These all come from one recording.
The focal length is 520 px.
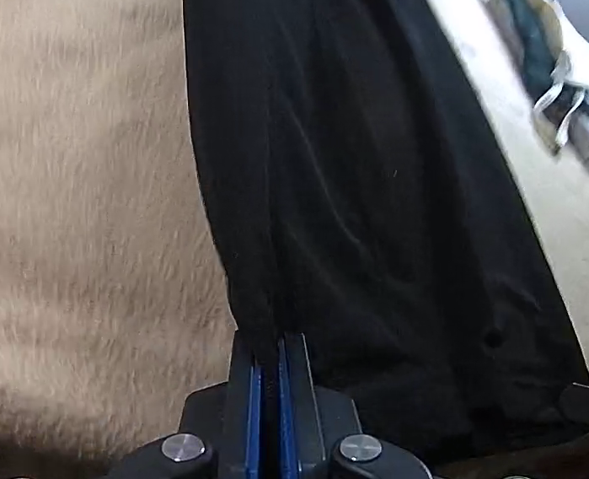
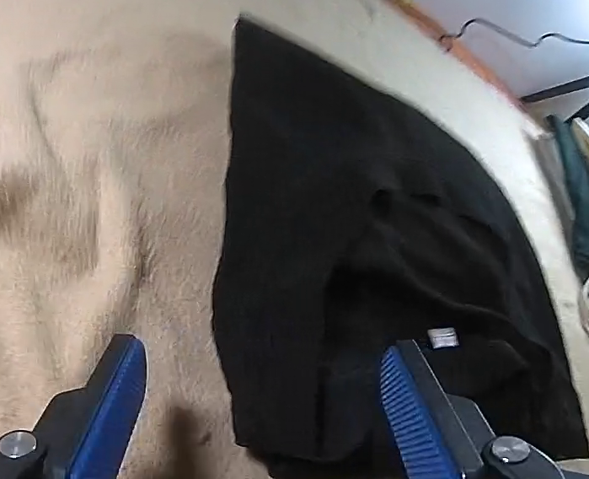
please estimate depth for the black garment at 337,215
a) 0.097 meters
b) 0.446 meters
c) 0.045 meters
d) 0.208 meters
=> d) 0.208 meters
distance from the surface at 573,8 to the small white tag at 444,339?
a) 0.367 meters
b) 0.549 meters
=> b) 0.549 meters
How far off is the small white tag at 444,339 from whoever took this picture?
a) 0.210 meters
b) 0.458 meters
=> a) 0.210 meters
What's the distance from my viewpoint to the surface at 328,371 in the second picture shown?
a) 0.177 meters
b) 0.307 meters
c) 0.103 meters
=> a) 0.177 meters
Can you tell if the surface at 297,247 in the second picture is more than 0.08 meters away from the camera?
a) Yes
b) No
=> a) Yes
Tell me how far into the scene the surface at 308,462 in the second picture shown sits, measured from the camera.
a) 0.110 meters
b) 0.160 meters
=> b) 0.160 meters
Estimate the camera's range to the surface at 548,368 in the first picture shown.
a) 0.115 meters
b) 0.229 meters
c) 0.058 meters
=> b) 0.229 meters
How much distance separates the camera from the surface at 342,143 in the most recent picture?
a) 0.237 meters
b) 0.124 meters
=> a) 0.237 meters
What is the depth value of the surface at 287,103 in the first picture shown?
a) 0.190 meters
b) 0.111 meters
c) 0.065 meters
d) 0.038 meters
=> a) 0.190 meters
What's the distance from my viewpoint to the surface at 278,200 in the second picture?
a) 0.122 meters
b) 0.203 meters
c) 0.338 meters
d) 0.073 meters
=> b) 0.203 meters
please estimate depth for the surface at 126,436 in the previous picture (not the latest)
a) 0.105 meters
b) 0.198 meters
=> a) 0.105 meters
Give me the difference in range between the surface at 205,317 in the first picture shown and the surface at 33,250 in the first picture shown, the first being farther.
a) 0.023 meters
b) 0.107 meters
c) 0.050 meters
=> a) 0.023 meters
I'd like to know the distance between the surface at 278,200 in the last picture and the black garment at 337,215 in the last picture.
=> 0.025 meters.
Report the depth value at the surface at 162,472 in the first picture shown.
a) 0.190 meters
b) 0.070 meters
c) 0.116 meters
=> b) 0.070 meters
